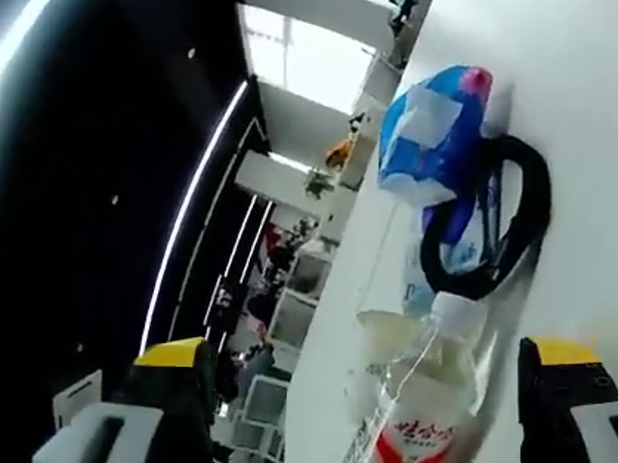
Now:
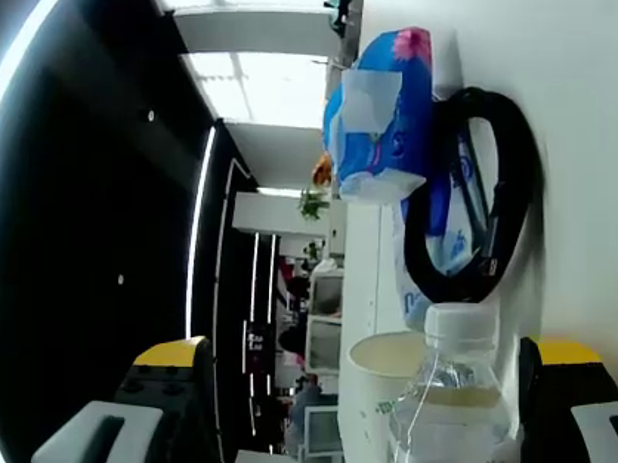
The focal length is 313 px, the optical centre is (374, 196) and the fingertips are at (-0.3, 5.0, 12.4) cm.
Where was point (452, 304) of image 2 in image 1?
[456, 296]
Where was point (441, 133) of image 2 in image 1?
[478, 164]
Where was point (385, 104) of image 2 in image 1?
[441, 126]
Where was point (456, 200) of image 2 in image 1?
[475, 219]
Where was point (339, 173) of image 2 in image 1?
[385, 169]
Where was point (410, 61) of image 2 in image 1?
[471, 96]
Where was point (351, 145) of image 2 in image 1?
[400, 149]
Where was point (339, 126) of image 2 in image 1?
[398, 131]
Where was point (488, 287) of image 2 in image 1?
[486, 291]
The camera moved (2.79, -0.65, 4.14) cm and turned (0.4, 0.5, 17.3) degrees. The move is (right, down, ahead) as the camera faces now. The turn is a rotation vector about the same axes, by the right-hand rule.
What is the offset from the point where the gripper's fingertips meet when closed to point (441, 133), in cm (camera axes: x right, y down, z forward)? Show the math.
Same point in image 1: (478, 164)
Lens distortion: too large to triangulate
Depth by eye ≈ 22.1 cm
Right of the camera ≈ 4.9 cm
Down from the camera ≈ -4.5 cm
From the fingertips = (right, down, depth) − fingertips = (4.9, -4.5, 22.1) − (-0.3, 5.0, 12.4) = (5.2, -9.5, 9.7) cm
If I closed now, would that point be between the fingertips? no
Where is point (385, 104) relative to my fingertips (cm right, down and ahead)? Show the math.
Same point in image 1: (441, 126)
Lens distortion: small
Corrected for the turn = (441, 126) rotated by (-0.4, -0.5, -17.3) degrees = (415, 112)
Parallax in x = 415 − 385 = 30 px
Pixels from centre = 415 − 374 = 41 px
Depth = (focal length × move right − pixels from centre × move ahead) / parallax = (313 × 2.79 − 41 × 4.14) / 30 = (873.27 − 169.74) / 30 = 703.53 / 30 = 23.5 cm
Right of the camera ≈ 0.8 cm
Down from the camera ≈ -7.1 cm
From the fingertips = (right, down, depth) − fingertips = (0.8, -7.1, 23.5) − (-0.3, 5.0, 12.4) = (1.1, -12.1, 11.1) cm
If I closed now, would that point be between the fingertips? no
